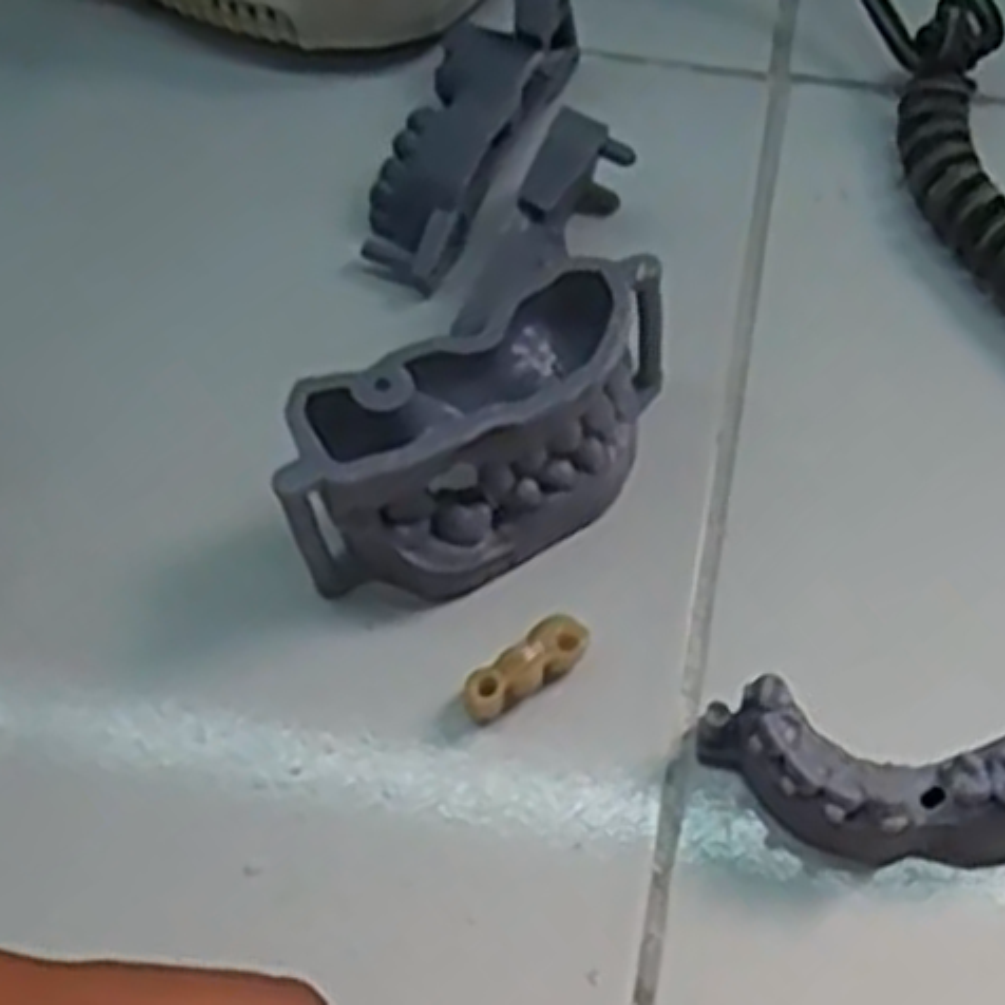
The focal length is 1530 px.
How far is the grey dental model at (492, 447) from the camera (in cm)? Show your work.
Edges: (272, 489), (662, 309)
True span ≈ 8.1 cm
Span in the image = √((662 − 272)² + (489 − 309)²) = 430 px
Distance from the camera = focal length × true span / span in the image = 1530 × 8.1 / 430 = 28.8 cm
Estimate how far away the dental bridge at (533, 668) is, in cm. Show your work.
Edges: (467, 712), (583, 625)
True span ≈ 2.7 cm
Span in the image = √((583 − 467)² + (712 − 625)²) = 145 px
Distance from the camera = focal length × true span / span in the image = 1530 × 2.7 / 145 = 28.5 cm
